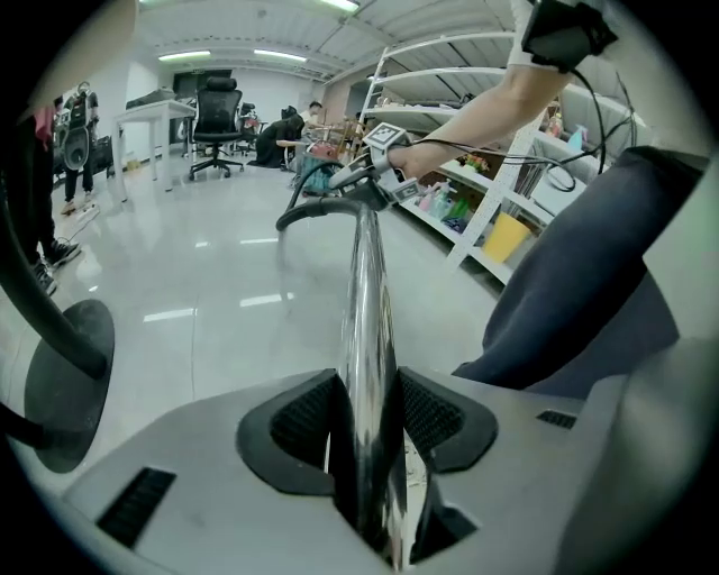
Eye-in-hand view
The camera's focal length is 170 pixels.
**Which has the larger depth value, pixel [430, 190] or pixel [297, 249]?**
The more distant is pixel [430, 190].

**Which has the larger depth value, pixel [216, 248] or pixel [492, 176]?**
The more distant is pixel [492, 176].

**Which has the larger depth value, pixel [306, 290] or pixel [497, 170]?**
The more distant is pixel [497, 170].

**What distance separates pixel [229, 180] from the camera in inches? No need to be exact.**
47 inches or so.

